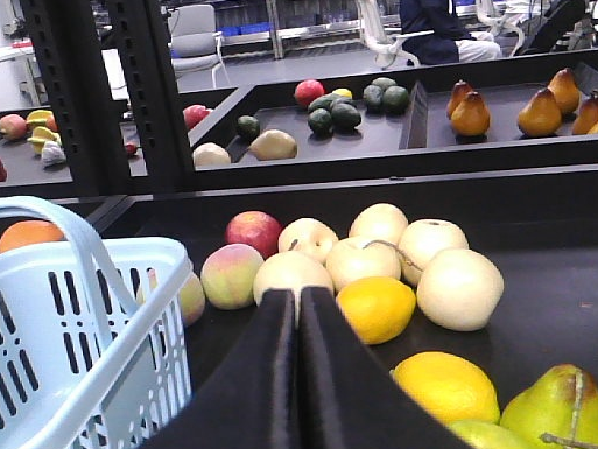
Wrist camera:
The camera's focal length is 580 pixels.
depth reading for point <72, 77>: 86.8cm
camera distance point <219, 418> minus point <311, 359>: -2.1cm
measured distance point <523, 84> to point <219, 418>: 158.6cm
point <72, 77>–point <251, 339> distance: 87.8cm
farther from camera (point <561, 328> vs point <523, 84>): point <523, 84>
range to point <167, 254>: 50.9cm
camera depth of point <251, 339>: 9.4cm
